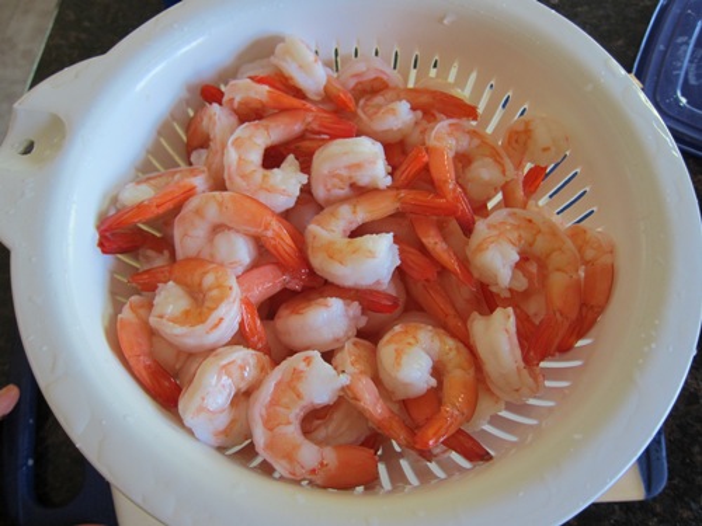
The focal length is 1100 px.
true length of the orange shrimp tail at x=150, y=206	0.046 m
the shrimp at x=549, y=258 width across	0.037 m
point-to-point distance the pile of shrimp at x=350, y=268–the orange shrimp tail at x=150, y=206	0.090 m
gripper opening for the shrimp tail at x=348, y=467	0.017 m
